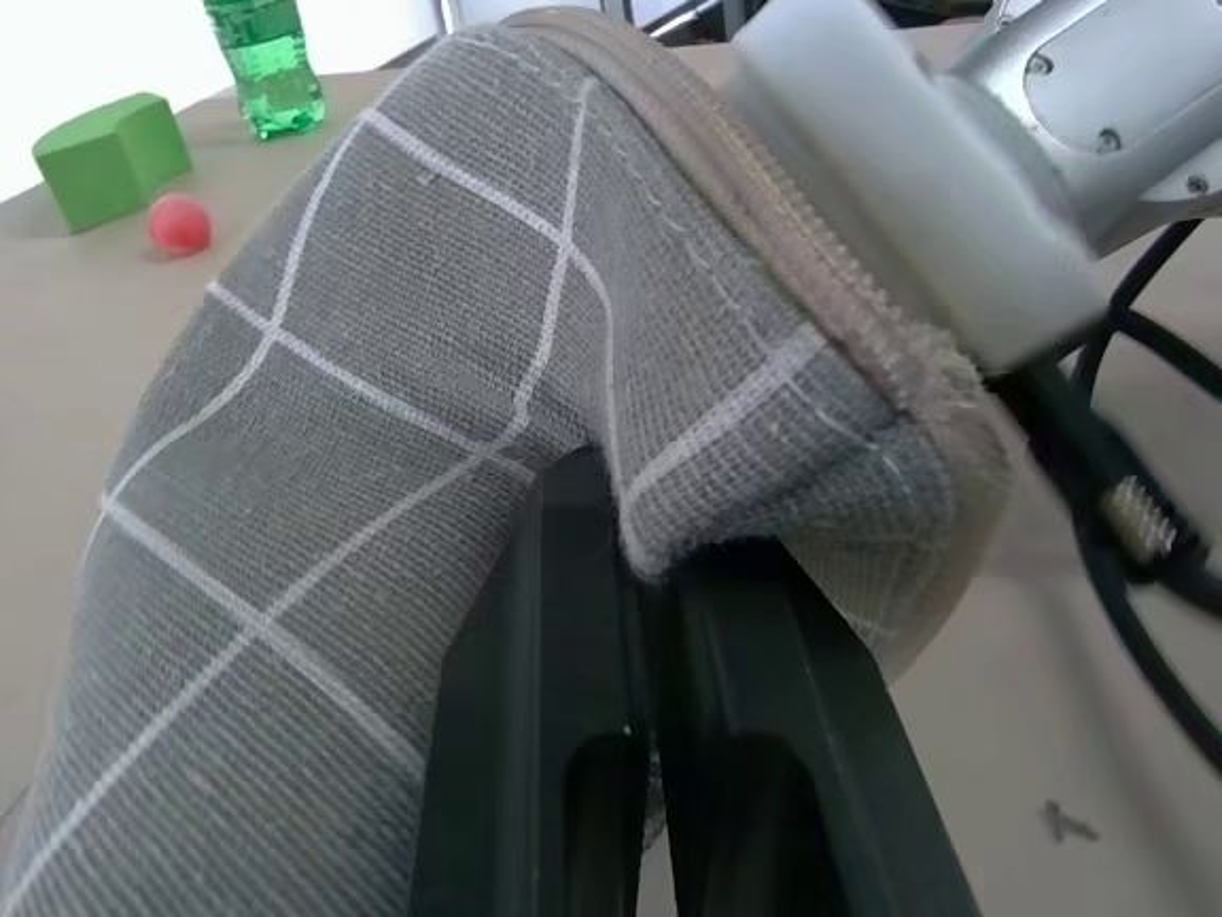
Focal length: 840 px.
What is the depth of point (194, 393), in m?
0.11
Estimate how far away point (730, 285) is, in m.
0.07
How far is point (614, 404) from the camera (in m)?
0.08
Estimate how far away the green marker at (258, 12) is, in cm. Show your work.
True size ≈ 5.7 cm
Edges: (215, 25), (294, 2)
Apparent size = √((294 - 215)² + (25 - 2)²) = 82 px
Depth = focal length × true size / apparent size = 840 × 5.7 / 82 = 58.4 cm
